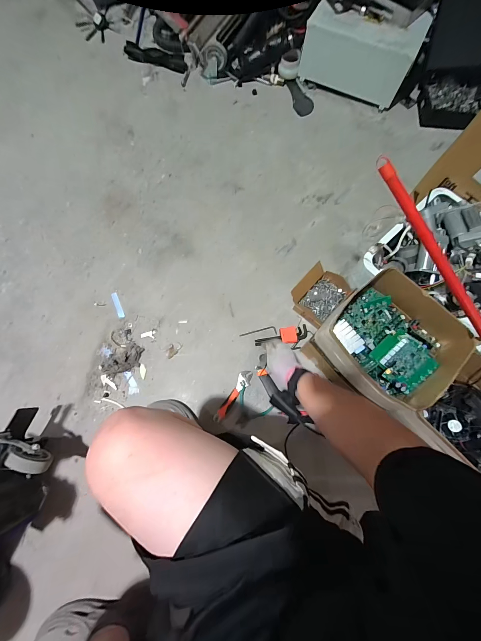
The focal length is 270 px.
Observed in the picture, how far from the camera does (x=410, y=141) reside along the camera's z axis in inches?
44.77

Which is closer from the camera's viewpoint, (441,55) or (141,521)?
(141,521)

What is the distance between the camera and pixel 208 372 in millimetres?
909

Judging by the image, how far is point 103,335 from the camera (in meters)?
0.920

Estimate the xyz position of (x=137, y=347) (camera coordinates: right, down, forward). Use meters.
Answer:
(-0.343, 0.091, 0.898)

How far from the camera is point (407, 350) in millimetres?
687

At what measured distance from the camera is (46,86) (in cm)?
126.2

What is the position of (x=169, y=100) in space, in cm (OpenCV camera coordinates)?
(-31.6, -97.6, 121.2)

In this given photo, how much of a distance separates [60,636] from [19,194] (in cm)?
143.3

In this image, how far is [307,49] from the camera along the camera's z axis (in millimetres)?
1112

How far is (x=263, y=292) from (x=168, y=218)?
18.57 inches

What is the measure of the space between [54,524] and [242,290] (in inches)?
34.84

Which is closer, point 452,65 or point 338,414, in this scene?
point 338,414

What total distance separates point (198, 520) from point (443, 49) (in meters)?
1.725

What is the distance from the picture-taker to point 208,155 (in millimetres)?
1131

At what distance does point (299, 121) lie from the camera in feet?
3.804

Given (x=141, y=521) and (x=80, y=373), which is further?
(x=80, y=373)

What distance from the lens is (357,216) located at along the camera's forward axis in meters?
1.044

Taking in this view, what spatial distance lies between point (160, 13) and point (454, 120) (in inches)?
54.79

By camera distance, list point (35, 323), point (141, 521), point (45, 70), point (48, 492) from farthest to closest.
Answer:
1. point (45, 70)
2. point (35, 323)
3. point (48, 492)
4. point (141, 521)

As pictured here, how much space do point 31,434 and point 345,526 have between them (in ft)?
2.950

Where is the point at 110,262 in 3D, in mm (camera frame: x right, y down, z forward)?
(-482, -212, 1004)

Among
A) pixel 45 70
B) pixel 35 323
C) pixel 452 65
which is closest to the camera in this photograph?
pixel 35 323
